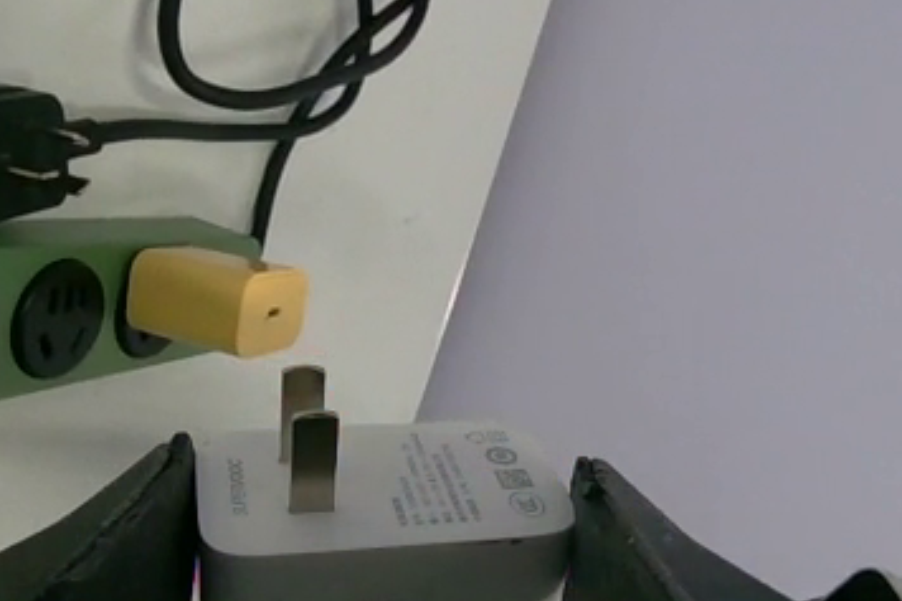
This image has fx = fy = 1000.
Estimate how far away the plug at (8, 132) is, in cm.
27.1
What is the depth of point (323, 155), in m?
0.474
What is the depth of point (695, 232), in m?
0.751
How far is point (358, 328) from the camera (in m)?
0.577
